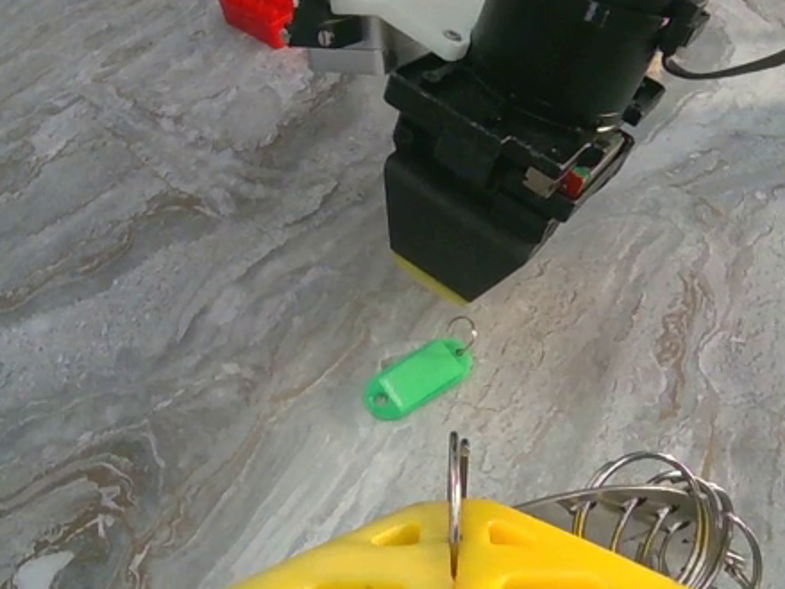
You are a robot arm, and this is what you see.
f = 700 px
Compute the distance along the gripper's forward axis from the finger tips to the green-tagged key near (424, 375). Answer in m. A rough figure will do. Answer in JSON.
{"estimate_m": 0.18}
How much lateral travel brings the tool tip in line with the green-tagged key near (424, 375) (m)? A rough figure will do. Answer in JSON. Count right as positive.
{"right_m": -0.01}
